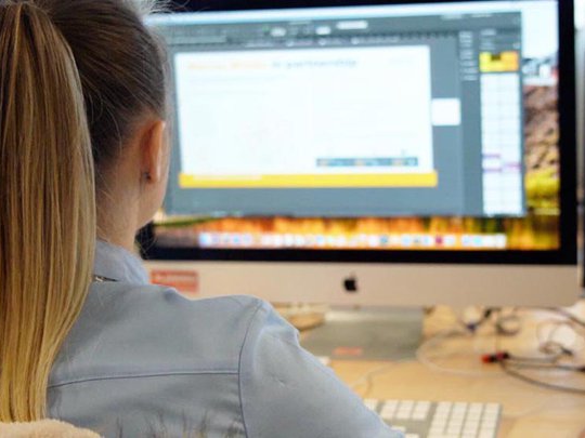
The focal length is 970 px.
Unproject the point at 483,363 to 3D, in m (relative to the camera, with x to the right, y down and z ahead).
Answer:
(0.28, 0.22, 1.43)

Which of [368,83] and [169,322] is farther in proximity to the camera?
[368,83]

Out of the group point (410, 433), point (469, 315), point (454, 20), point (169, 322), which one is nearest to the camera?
point (169, 322)

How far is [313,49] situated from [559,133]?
380 millimetres

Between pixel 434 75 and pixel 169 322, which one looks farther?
pixel 434 75

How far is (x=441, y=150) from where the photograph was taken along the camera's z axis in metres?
1.42

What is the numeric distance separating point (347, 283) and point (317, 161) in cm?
20

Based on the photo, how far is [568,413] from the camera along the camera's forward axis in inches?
48.0

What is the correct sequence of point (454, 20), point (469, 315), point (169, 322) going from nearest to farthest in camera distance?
point (169, 322) < point (454, 20) < point (469, 315)

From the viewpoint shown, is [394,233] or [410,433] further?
[394,233]

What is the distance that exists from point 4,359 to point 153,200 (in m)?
0.24

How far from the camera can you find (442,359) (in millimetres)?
1458

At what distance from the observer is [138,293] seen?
31.4 inches

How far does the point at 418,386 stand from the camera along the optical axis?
1342 mm

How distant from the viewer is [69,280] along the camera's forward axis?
31.5 inches

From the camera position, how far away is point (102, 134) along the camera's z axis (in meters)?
0.88

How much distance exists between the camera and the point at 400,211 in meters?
1.45

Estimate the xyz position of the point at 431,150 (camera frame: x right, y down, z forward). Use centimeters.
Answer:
(20, -10, 142)

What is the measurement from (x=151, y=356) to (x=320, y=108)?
764 mm

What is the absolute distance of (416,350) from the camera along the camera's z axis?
4.92 ft

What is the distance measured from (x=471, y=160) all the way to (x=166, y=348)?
0.77 meters

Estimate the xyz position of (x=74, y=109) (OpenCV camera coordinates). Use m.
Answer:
(-0.18, -0.09, 0.80)

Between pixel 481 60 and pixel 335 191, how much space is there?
0.96 feet
